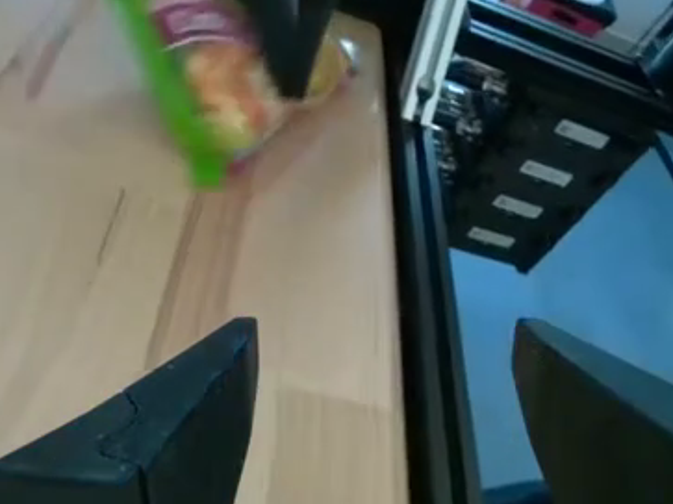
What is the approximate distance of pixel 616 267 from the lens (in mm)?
1900

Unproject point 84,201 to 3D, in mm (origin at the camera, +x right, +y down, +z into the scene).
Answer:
(-100, -20, 236)

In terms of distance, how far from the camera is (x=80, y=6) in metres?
0.32

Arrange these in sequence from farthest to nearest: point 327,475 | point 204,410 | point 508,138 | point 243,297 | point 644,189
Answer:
1. point 644,189
2. point 508,138
3. point 243,297
4. point 327,475
5. point 204,410

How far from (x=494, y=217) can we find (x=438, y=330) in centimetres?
31.3

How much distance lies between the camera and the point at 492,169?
0.51 metres

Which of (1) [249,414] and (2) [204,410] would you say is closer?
(2) [204,410]

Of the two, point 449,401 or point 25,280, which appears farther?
point 449,401

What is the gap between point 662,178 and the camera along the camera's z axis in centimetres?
245.0

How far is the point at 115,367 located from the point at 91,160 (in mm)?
98

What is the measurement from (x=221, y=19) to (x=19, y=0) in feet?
0.38

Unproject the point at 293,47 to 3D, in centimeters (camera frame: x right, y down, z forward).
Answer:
(-2.0, -9.8, 28.3)

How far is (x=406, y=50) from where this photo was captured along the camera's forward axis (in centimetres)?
40.6

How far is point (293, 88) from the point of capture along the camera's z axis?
0.966 ft

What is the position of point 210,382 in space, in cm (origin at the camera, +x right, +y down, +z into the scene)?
(-1.6, 1.7, 7.8)

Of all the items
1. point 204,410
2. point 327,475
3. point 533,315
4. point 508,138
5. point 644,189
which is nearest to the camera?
point 204,410

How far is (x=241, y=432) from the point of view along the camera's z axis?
93 mm

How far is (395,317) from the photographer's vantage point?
0.26 m

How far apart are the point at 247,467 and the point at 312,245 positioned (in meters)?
0.10

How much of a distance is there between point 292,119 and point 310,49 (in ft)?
0.15

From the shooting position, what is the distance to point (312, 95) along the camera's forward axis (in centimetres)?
32.7

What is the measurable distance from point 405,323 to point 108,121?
0.529ft

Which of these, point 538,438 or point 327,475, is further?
point 327,475
